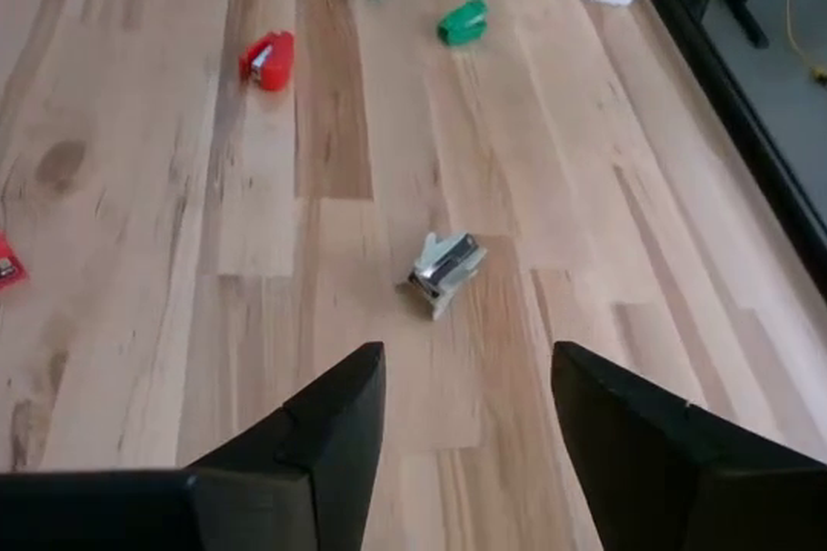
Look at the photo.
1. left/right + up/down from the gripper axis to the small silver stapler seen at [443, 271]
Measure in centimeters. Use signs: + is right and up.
(-0.4, -2.8)
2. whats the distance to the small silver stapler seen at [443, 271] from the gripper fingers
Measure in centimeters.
13.5
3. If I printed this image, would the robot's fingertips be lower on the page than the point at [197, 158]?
yes
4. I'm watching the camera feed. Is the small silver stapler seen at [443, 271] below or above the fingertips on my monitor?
above
